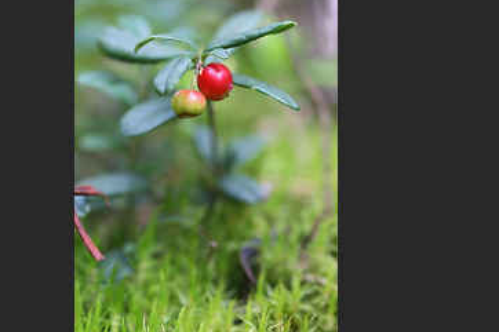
Operator: i need the depth for the spot at pixel (123, 221)
Robot: ~19.6 centimetres.
Operator: Taking the berry pair @ (208, 90) as the closer one, how much farther is the plant stem @ (212, 161)?
Robot: ~4.7 centimetres.
Operator: Camera distance of the green leaf @ (128, 42)?
Robot: ~17.1 centimetres.
Operator: how much further back is the spot at pixel (219, 214) compared to the thin twig @ (87, 240)
Robot: ~4.7 centimetres.
Operator: I want to know how far the spot at pixel (263, 59) is from the camera.
Robot: ~24.5 centimetres.
